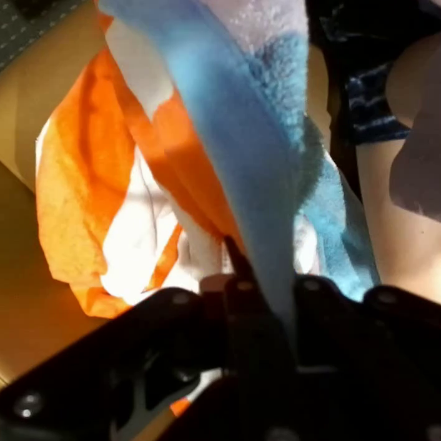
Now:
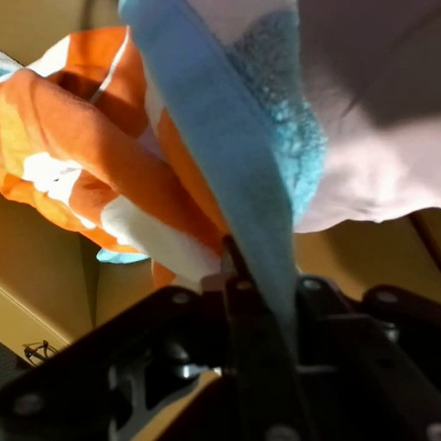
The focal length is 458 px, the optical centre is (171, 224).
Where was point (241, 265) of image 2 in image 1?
on the gripper
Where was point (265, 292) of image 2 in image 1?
on the gripper
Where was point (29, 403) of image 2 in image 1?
on the gripper
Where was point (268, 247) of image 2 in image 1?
on the gripper
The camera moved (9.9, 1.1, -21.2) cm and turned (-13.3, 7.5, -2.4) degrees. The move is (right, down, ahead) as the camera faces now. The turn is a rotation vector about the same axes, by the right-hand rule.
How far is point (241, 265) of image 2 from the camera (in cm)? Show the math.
Same point in image 1: it moves with the camera, so can't triangulate
Estimated depth ≈ 14.1 cm
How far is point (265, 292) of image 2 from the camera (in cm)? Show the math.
Same point in image 1: it moves with the camera, so can't triangulate
Estimated depth ≈ 12.6 cm
